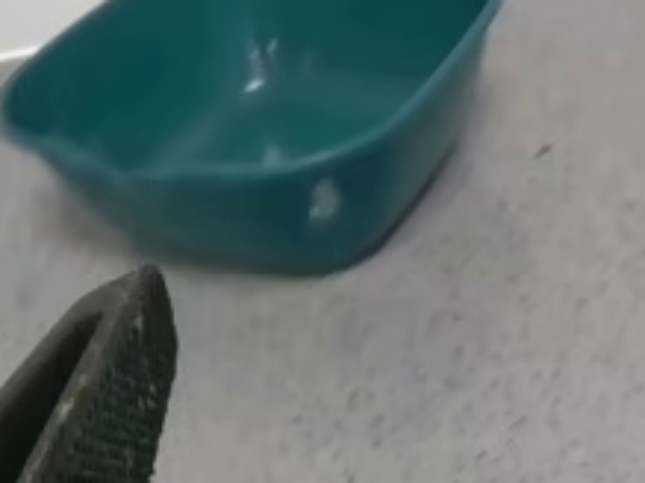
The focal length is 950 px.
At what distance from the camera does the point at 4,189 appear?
around 0.570 m
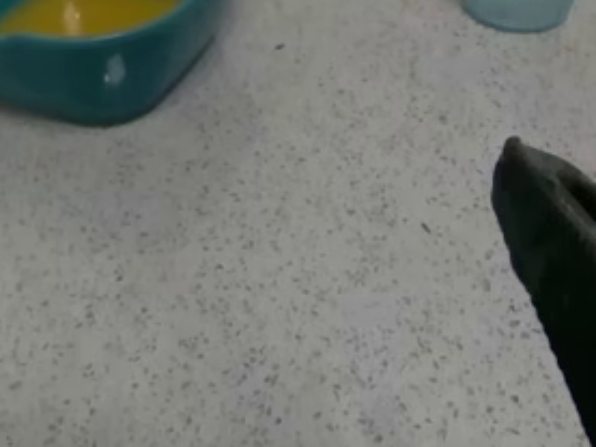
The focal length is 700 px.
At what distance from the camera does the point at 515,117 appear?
around 0.434 m
